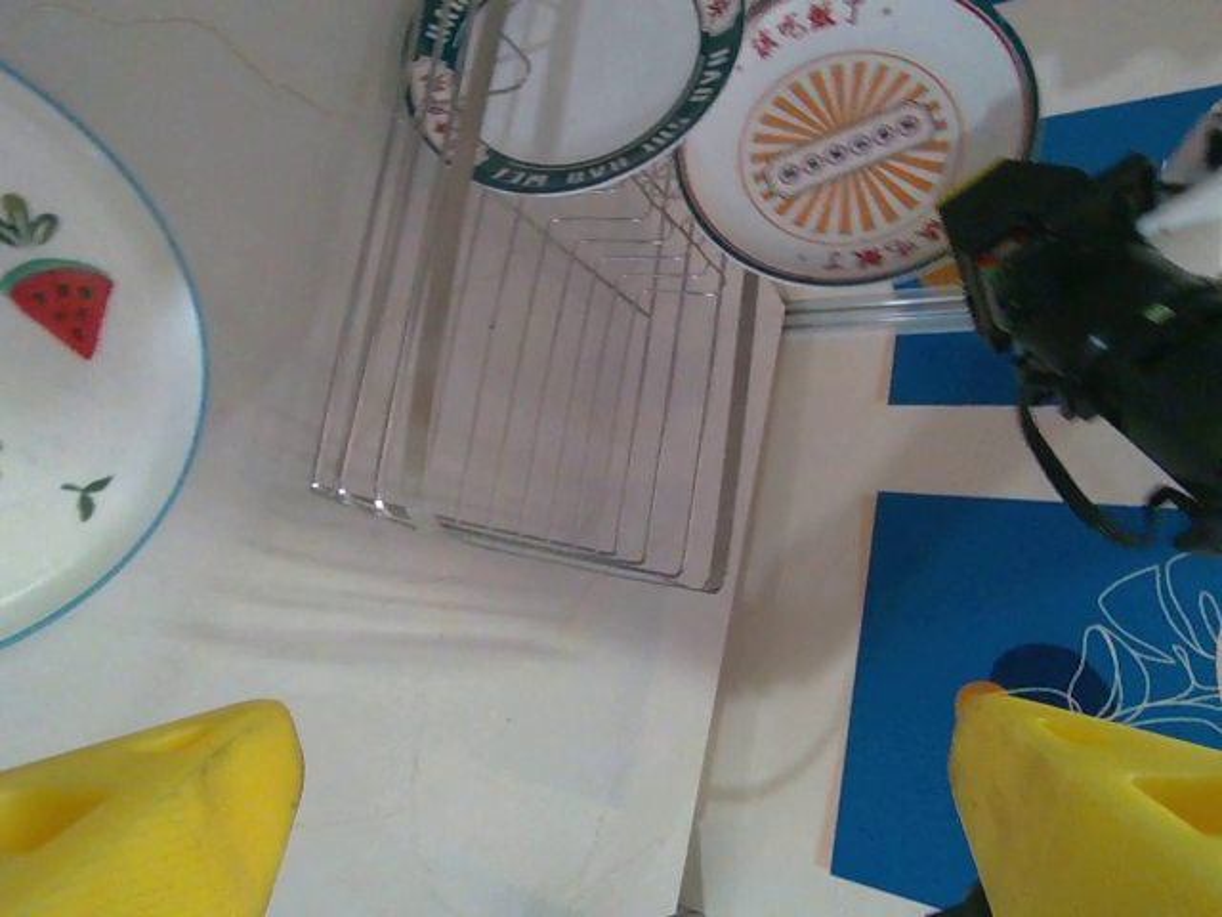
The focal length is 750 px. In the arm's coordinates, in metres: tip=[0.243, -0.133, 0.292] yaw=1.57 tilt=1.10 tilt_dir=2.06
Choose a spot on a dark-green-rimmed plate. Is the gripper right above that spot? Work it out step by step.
Dark-green-rimmed plate: pixel (573, 115)
Where the gripper would land: left of the image
Error right in the image ≈ 0.249 m
Error up in the image ≈ 0.208 m
Image right, in the arm's axes = (cos(yaw), sin(yaw)) = (cos(1.57), sin(1.57)) = (0.001, 1.000)
Image up, in the arm's axes = (-sin(yaw), cos(yaw)) = (-1.000, 0.001)
Move = error right × image right + error up × image up = 0.249 × (0.001, 1.000) + 0.208 × (-1.000, 0.001) = (-0.208, 0.249) m
Target = tip + move = (0.243, -0.133) + (-0.208, 0.249) = (0.035, 0.116) m
Length of the move = √((-0.208)² + 0.249²) = 0.324 m
Lined up (within 0.02 m)? 0.324 ≥ 0.02, so no
